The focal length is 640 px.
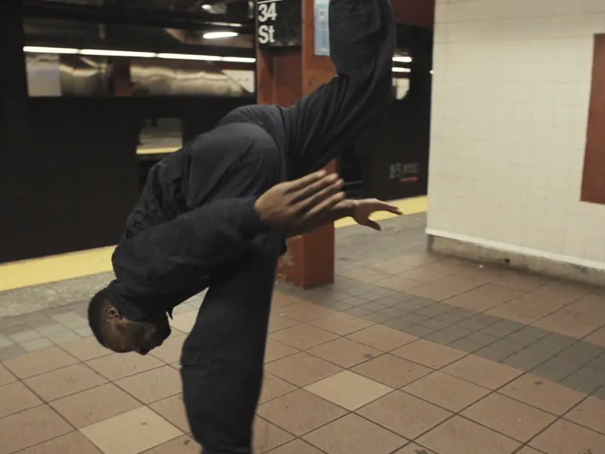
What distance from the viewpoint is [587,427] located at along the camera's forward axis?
10.9ft

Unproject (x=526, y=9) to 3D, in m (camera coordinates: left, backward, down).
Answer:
(-2.02, -5.79, -1.96)

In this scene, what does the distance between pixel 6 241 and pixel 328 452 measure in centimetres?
455

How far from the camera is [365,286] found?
579 cm

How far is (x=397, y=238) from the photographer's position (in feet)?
25.0

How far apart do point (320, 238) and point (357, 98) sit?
12.8 ft

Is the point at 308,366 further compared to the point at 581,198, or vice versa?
the point at 581,198

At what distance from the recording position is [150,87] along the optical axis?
7130 millimetres

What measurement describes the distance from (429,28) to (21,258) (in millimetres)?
6737

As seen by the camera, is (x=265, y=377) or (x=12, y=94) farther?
(x=12, y=94)

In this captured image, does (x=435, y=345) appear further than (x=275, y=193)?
Yes

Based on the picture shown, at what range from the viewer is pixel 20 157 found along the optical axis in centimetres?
626

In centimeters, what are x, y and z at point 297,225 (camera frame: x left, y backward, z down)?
(1, -175, 0)

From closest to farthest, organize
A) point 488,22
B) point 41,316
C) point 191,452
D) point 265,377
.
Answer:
1. point 191,452
2. point 265,377
3. point 41,316
4. point 488,22

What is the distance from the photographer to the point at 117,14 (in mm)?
6664

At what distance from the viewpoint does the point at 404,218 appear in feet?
28.7

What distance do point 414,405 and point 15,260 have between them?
4.62 meters

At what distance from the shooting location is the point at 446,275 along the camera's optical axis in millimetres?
6116

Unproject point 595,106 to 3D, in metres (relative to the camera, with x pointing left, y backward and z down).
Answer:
(-2.51, -5.50, -1.03)

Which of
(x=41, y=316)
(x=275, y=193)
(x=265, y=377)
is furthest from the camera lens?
(x=41, y=316)

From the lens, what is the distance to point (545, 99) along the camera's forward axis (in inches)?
229

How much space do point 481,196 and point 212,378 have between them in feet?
16.9

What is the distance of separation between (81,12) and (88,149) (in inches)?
54.8
